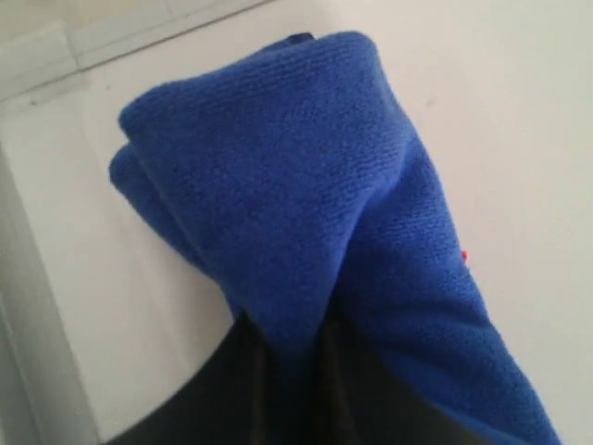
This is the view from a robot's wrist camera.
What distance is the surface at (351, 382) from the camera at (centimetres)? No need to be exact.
7
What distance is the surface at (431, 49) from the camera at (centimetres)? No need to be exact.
16
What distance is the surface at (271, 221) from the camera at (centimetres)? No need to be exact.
9
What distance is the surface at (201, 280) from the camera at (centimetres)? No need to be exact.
14
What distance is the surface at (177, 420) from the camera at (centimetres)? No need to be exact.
6
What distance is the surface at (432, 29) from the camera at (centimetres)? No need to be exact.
16
